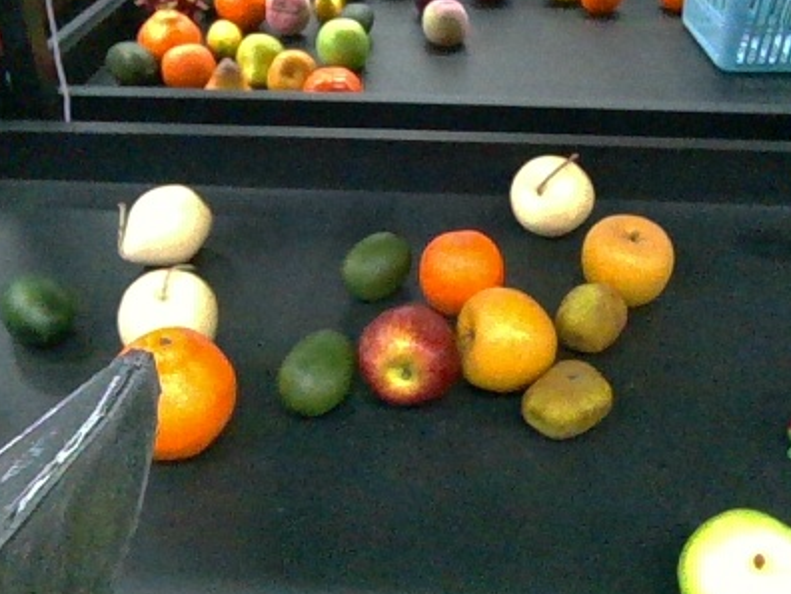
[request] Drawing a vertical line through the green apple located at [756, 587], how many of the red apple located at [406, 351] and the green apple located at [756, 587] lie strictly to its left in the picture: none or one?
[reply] one
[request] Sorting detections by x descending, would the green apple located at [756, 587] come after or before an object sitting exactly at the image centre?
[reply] before
